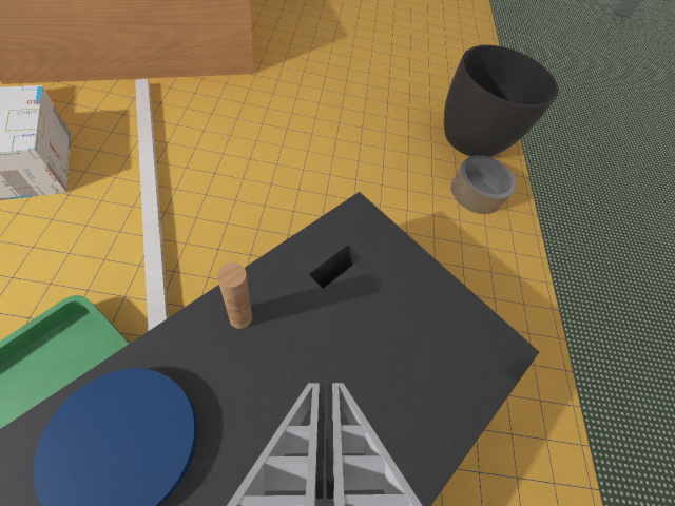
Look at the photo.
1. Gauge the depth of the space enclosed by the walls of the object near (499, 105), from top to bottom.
0.055 m
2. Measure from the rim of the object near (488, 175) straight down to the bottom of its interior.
0.018 m
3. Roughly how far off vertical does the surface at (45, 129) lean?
0 degrees
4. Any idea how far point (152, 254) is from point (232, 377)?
0.113 m
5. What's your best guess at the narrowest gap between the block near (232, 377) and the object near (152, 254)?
0.007 m
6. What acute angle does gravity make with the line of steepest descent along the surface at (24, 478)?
90 degrees
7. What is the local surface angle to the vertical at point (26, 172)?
0 degrees
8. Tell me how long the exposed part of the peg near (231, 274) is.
0.041 m
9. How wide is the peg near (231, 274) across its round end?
0.010 m
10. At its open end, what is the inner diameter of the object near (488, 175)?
0.038 m
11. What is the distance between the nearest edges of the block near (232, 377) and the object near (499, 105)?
0.138 m
